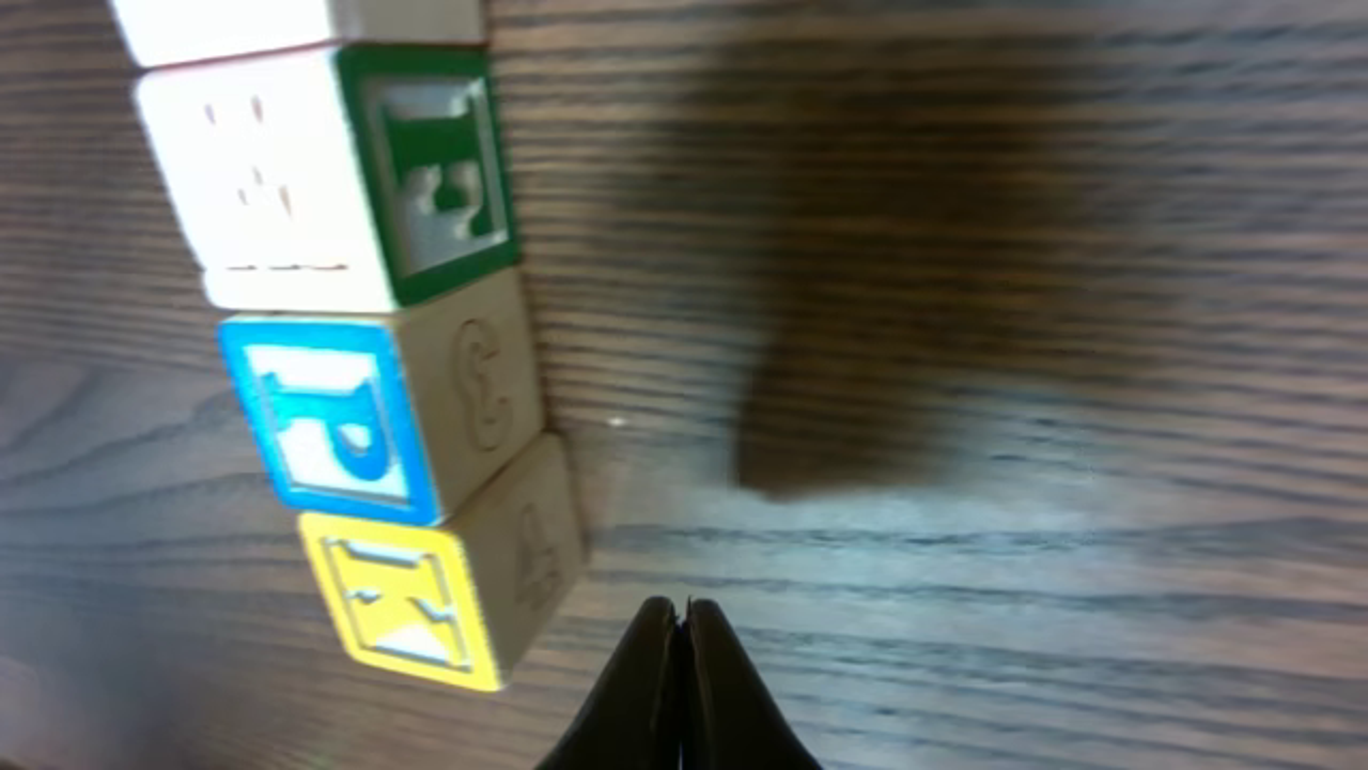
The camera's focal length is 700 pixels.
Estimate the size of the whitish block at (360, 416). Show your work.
Real size ≈ 4.1 cm
Endpoints: (256, 434), (536, 386)
Size in the image = √((536 - 256)² + (434 - 386)²) = 284 px
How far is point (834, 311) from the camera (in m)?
0.096
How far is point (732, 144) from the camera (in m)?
0.091
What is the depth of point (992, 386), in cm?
9.2
